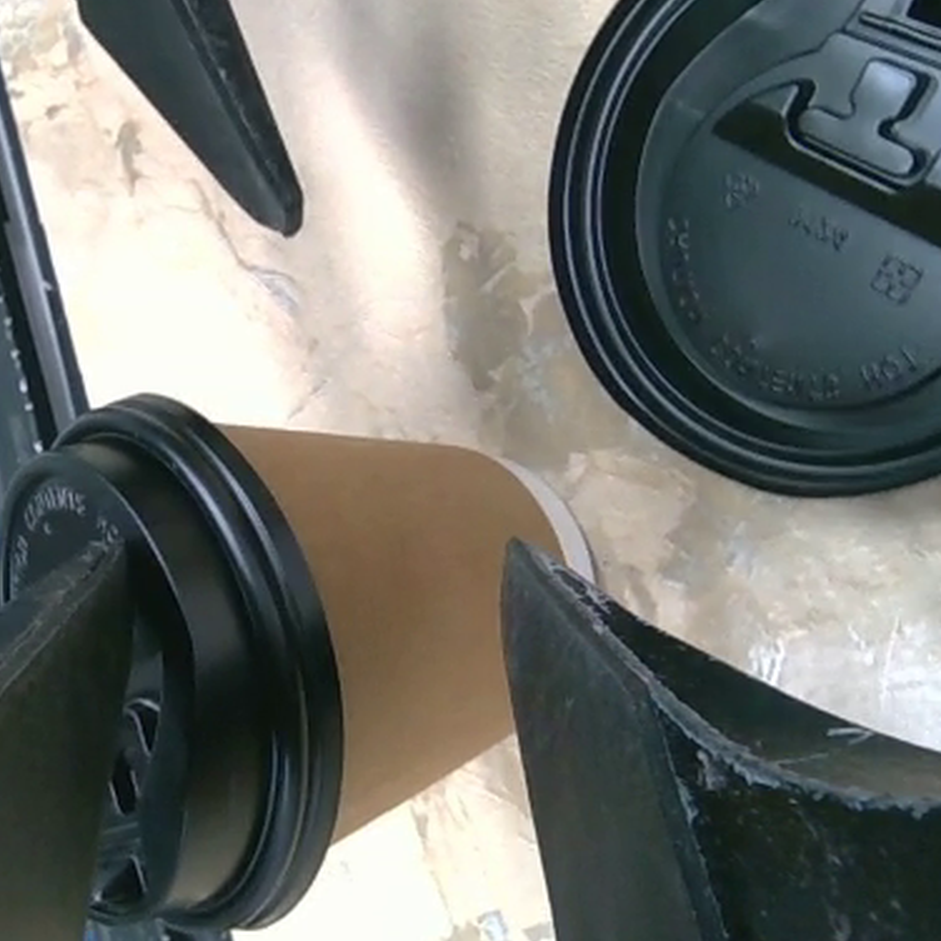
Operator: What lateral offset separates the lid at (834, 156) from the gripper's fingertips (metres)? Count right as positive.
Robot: 0.082
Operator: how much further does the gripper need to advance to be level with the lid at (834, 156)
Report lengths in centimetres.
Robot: 5.3
